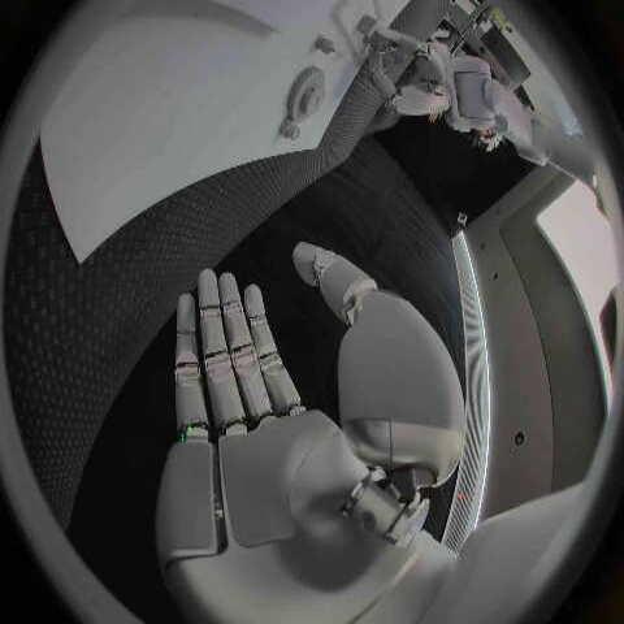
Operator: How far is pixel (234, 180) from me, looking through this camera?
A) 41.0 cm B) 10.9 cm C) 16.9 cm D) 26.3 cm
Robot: C
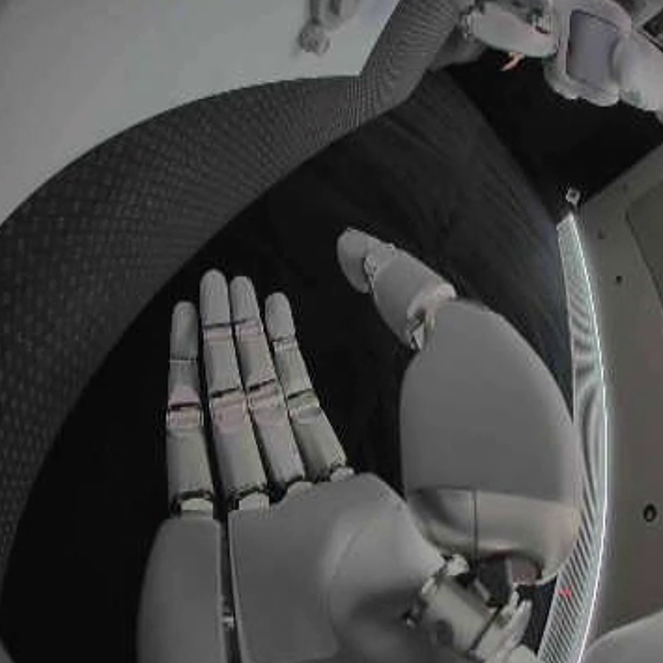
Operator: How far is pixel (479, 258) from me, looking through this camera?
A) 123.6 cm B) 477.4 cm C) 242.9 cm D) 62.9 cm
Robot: A
